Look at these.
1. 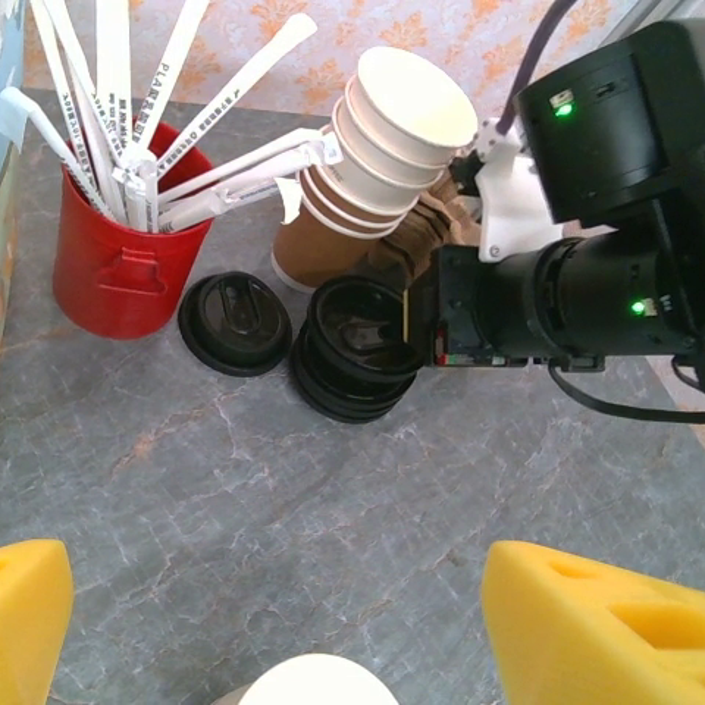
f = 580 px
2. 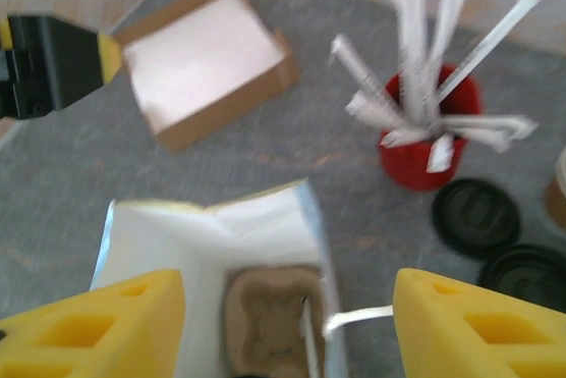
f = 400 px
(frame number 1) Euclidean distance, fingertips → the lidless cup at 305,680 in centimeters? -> 17.5cm
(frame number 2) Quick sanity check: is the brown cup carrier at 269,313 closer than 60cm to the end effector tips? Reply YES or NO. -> YES
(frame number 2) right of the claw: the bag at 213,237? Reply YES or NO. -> NO
